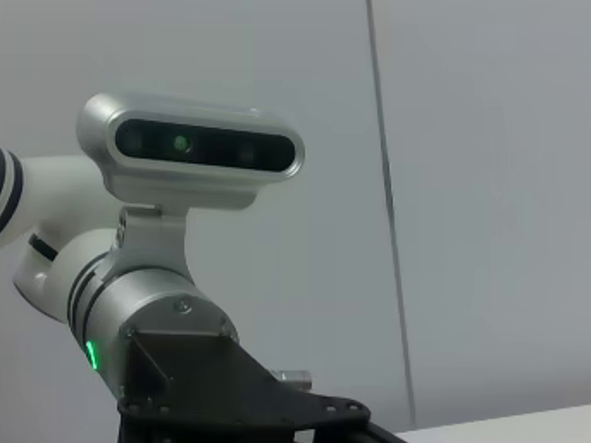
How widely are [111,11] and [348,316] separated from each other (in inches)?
11.40

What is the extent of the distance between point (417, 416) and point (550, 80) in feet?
0.917

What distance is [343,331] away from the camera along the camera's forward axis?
0.807 meters

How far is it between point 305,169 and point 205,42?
120 mm

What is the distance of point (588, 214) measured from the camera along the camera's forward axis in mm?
823

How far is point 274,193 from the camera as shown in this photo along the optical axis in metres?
0.783

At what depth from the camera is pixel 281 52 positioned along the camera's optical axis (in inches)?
30.29

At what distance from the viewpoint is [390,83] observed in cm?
78.5

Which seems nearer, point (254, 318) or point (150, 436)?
point (150, 436)

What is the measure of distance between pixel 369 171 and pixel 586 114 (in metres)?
0.174

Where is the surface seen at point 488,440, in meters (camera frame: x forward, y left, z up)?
(0.757, -0.138, -0.157)

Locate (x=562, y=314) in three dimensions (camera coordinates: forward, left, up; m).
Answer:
(0.832, -0.210, -0.073)

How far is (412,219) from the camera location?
0.803 meters

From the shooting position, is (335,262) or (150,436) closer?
(150,436)

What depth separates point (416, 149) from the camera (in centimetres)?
79.5

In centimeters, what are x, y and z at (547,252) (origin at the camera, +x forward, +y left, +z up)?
(82.3, -19.6, -2.4)

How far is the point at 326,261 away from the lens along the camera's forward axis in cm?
79.7

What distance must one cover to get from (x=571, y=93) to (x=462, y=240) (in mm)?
139

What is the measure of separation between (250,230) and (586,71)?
0.284 m

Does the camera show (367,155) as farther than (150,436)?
Yes

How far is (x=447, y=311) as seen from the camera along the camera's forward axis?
818 mm
